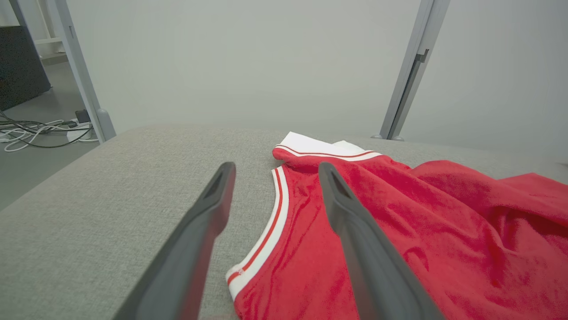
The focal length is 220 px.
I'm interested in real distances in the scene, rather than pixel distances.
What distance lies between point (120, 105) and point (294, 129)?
23.52 inches

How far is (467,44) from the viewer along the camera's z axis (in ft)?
1.749

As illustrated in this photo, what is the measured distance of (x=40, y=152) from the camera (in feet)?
2.969

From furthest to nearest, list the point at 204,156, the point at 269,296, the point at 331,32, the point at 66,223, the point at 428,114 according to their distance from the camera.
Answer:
1. the point at 428,114
2. the point at 331,32
3. the point at 204,156
4. the point at 66,223
5. the point at 269,296

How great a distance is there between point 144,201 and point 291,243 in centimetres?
16.5

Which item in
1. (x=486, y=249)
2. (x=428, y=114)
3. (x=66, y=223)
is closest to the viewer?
(x=486, y=249)

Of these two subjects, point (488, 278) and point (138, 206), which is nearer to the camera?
point (488, 278)

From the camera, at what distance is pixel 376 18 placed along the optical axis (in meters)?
0.527

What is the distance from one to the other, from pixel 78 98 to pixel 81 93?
0.844m

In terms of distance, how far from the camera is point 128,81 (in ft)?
2.216

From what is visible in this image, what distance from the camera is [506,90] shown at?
57.6 centimetres

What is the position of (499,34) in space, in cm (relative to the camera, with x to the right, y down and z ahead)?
(54.3, -30.2, 51.2)

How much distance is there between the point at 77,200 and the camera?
23.3 centimetres

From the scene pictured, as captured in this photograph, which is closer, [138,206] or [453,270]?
[453,270]

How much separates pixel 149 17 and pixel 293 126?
1.644 feet

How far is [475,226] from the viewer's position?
0.195m

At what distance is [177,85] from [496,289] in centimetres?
77.6

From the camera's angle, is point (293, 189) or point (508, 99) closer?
point (293, 189)

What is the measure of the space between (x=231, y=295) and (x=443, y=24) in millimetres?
707

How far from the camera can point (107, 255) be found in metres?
0.179

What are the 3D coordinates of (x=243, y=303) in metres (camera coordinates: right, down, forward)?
(-0.026, 0.099, 0.143)

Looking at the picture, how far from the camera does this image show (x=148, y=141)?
1.175ft

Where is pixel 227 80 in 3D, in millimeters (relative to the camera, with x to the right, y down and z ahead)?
(-167, -222, 644)
